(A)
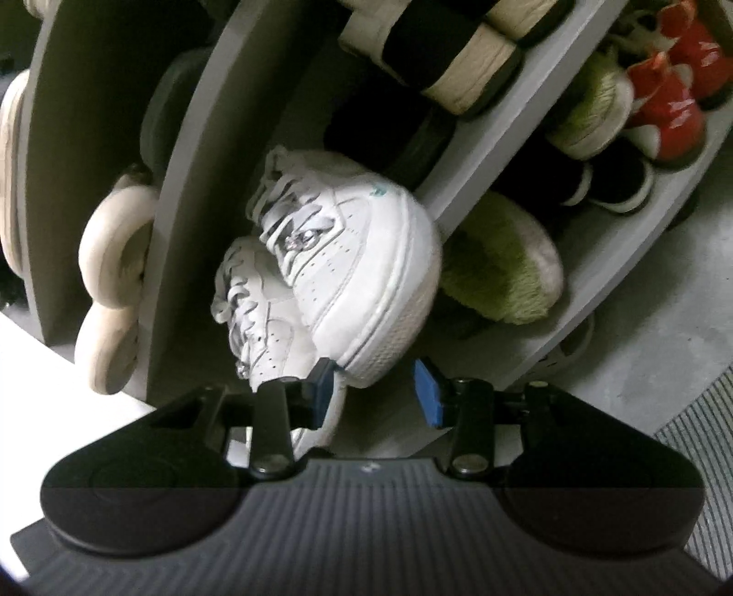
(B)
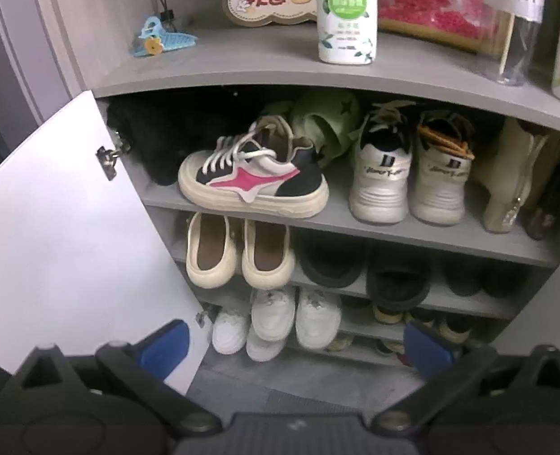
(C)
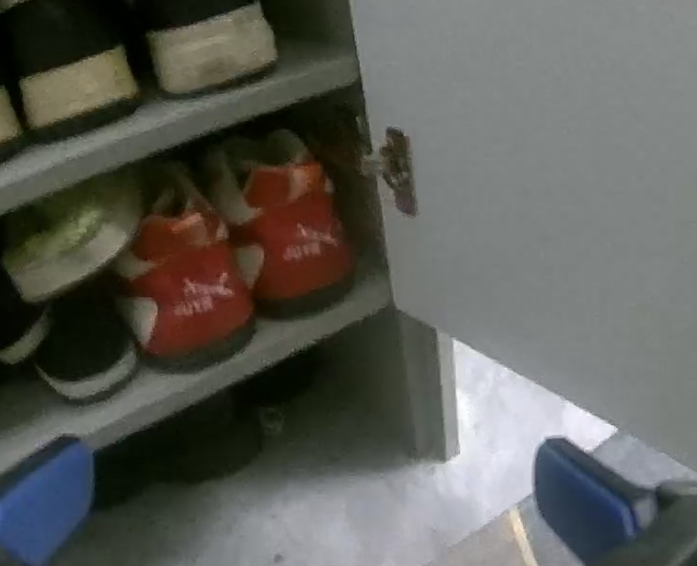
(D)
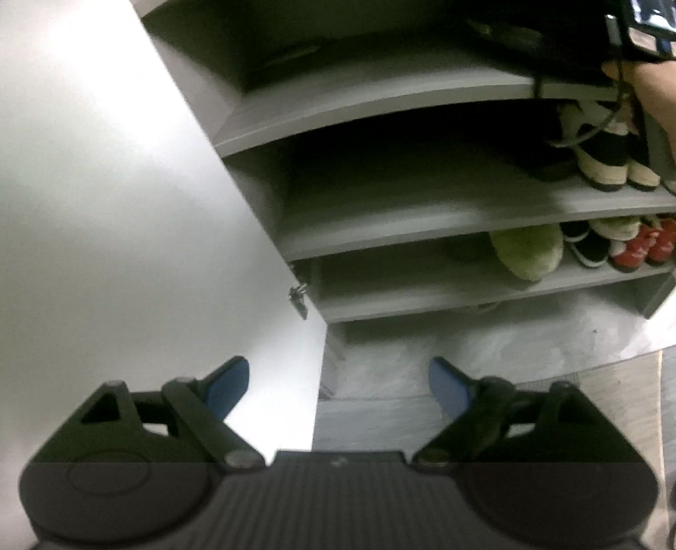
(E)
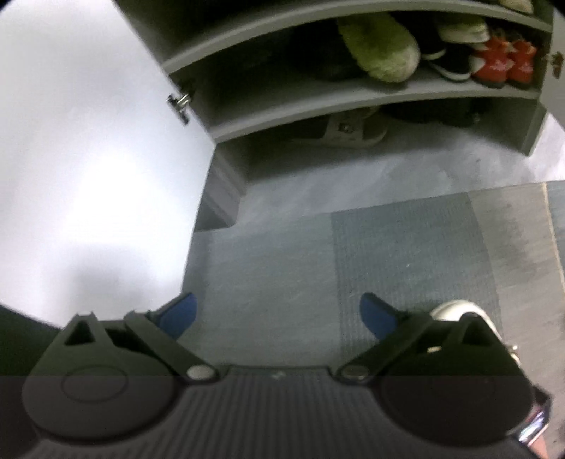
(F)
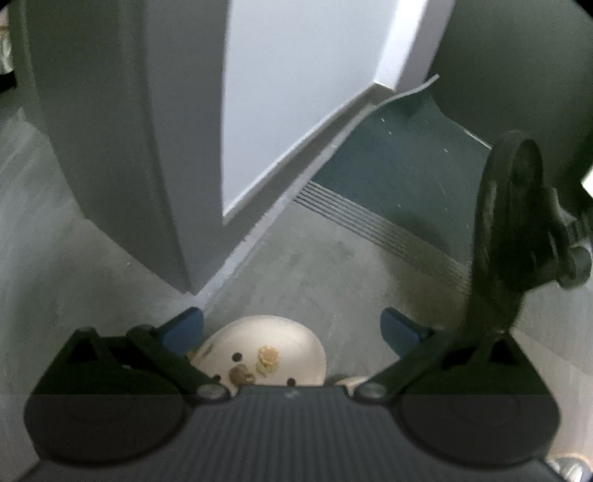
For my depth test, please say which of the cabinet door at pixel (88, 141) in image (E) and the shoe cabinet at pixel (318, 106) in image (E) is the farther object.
The more distant is the shoe cabinet.
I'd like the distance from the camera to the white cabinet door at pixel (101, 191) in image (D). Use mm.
The white cabinet door at pixel (101, 191) in image (D) sits about 176 mm away.
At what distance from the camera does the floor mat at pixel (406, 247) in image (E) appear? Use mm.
450 mm.
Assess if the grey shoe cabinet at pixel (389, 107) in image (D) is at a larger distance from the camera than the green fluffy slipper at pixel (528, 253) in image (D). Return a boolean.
false
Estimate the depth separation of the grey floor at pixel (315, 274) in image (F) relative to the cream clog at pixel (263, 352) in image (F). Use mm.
The gap is 138 mm.
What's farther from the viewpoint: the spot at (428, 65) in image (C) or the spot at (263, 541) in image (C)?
The spot at (263, 541) in image (C) is further away.
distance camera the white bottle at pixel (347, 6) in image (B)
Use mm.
About 269 mm.
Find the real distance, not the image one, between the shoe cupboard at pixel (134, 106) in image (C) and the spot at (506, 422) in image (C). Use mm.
Somewhere around 440 mm.
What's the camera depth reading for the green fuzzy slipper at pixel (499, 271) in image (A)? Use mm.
Roughly 291 mm.
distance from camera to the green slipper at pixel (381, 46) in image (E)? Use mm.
It's roughly 325 mm from the lens.
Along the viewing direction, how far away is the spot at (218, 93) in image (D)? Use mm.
Close to 312 mm.
